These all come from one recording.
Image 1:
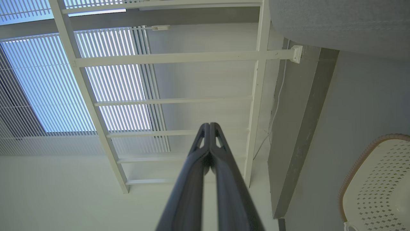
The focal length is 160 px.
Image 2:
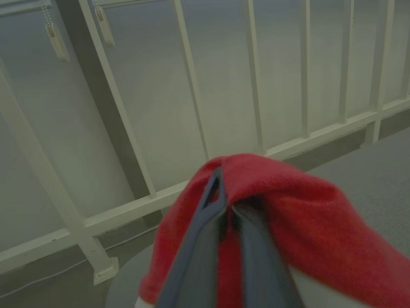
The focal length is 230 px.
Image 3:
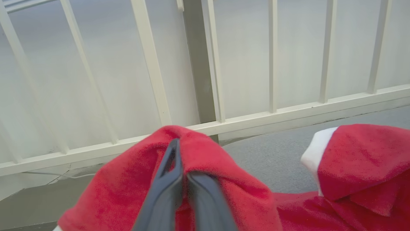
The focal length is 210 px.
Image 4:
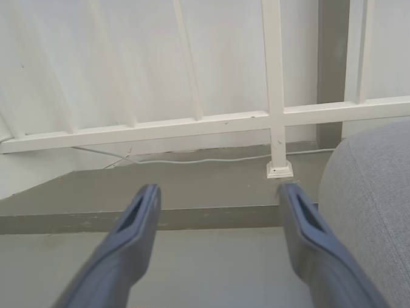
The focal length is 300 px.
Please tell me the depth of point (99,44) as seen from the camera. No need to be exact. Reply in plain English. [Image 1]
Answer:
About 32 in.
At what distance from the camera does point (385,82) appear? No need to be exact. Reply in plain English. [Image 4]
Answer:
Approximately 35 in.
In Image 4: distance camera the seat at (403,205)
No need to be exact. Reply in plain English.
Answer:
12 in, roughly.
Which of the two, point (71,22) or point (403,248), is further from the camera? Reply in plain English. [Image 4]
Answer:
point (71,22)
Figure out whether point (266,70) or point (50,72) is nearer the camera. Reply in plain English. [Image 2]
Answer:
Point (50,72) is in front.
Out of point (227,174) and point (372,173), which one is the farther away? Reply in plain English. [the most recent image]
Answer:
Point (227,174), it's more distant.
